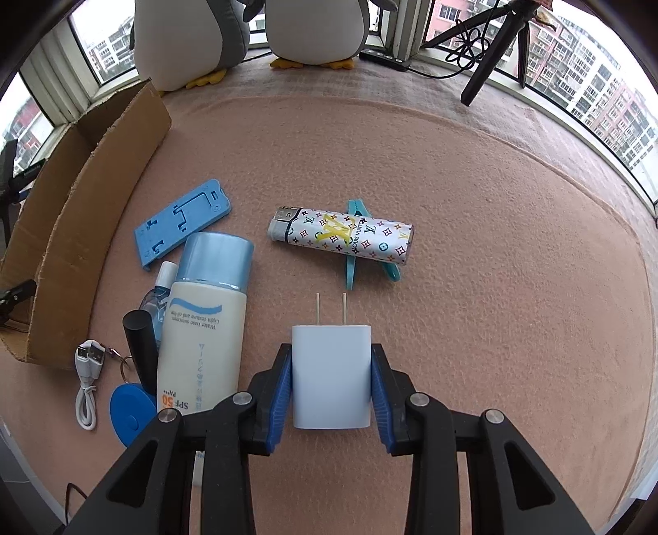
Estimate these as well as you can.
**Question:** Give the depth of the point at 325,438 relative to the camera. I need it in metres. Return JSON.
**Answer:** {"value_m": 0.121}

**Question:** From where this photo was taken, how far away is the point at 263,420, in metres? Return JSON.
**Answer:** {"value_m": 0.070}

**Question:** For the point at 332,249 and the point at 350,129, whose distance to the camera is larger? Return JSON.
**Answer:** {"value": "point at 350,129"}

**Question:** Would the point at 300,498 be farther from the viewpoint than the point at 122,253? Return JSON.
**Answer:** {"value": false}

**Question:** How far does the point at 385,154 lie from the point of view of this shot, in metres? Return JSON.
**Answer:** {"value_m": 0.179}

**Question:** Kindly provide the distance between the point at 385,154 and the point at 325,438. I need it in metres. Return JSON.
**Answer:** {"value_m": 0.202}

